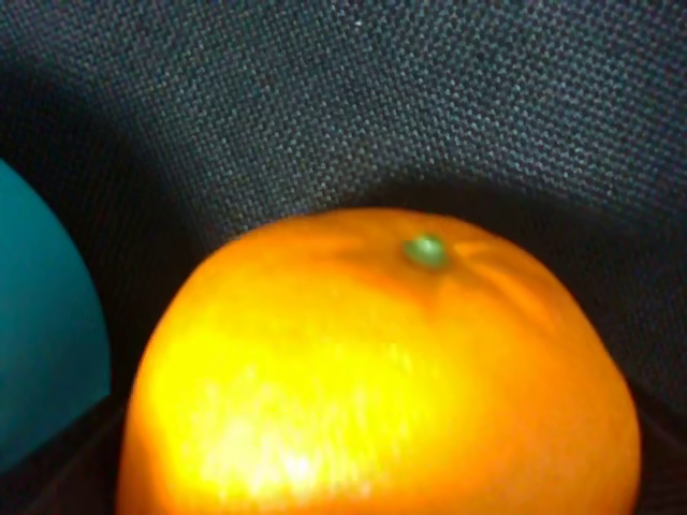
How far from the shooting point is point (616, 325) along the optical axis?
0.127 metres

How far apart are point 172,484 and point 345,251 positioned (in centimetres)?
3.5

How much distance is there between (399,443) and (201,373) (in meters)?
0.025

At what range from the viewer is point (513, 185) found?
122mm

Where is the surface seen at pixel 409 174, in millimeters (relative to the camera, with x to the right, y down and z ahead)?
(11, -17, 124)

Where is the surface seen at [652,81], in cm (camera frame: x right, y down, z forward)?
(5.3, -3.2, 11.5)

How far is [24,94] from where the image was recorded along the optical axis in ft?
0.426

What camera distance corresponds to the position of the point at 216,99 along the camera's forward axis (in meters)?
0.125

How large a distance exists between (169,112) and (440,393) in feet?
0.273

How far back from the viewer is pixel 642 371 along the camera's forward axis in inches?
5.07

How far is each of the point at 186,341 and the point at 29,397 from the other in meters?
0.047

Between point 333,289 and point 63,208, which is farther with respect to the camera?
point 63,208

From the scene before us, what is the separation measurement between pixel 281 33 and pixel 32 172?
2.32 inches

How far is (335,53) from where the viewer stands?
0.395ft

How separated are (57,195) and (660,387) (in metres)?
0.127

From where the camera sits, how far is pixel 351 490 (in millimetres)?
68

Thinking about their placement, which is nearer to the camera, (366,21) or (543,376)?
(543,376)

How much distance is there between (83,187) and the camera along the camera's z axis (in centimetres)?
13.3

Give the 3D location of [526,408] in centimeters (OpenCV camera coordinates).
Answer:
(2.0, 1.6, 7.3)

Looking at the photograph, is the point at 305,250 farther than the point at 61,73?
No

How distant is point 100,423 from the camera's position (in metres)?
0.089
